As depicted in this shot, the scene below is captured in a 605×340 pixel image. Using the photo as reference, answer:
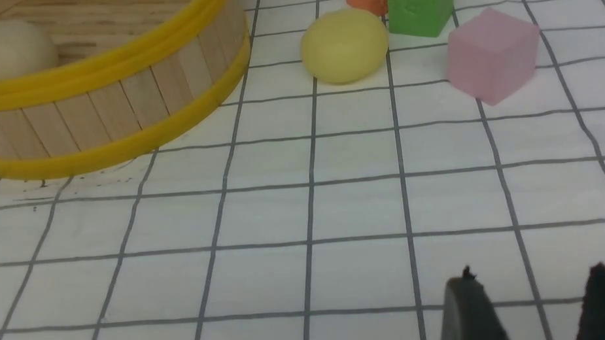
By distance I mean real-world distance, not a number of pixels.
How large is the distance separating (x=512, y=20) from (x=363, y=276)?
0.168 metres

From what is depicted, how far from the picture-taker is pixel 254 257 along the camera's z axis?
29.1 centimetres

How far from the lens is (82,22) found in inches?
16.86

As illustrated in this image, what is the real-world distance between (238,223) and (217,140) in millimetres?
72

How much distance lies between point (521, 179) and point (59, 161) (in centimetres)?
25.5

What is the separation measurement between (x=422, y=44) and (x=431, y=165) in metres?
0.114

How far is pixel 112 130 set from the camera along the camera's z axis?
1.120 ft

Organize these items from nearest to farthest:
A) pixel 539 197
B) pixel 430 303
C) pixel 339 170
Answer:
pixel 430 303
pixel 539 197
pixel 339 170

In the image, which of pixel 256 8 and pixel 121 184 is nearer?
pixel 121 184

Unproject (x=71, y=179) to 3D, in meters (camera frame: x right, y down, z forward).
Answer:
(-0.140, 0.006, 0.360)

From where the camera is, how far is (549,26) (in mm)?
384

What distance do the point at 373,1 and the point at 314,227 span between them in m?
0.194

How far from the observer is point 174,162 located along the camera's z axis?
0.355m

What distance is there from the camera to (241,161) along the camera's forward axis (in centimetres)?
34.4

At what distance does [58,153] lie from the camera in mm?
341

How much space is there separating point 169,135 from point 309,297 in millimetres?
151

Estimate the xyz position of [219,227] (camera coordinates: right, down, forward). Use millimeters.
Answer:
(-44, 30, 310)

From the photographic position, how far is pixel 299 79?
392 millimetres

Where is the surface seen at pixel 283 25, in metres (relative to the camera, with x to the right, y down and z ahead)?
(-0.014, -0.107, 0.443)

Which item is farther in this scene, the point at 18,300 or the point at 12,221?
the point at 12,221

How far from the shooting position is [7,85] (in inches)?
12.33

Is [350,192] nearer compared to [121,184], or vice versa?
[350,192]

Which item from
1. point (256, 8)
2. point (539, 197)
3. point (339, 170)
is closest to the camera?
point (539, 197)
